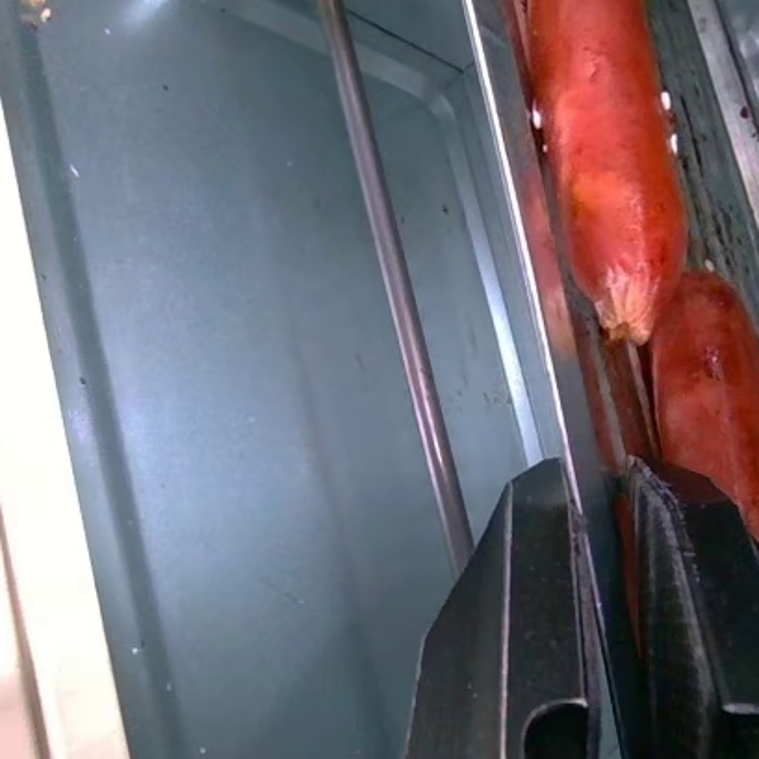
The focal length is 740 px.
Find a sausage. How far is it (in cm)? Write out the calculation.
Pixel: (594, 73)
Endpoints: (554, 173), (670, 150)
Apparent size = √((670 - 554)² + (173 - 150)²) = 118 px
Physical size ≈ 1.8 cm
Depth = focal length · physical size / apparent size = 740 · 1.8 / 118 = 11.3 cm
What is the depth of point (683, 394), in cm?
11.4
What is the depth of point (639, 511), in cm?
9.1
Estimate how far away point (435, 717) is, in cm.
6.0
